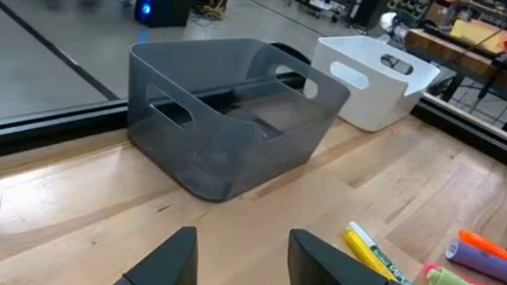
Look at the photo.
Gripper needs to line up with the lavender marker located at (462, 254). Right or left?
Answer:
right
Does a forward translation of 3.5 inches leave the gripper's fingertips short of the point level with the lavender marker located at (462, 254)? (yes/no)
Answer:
yes
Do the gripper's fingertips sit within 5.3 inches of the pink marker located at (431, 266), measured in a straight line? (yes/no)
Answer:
no
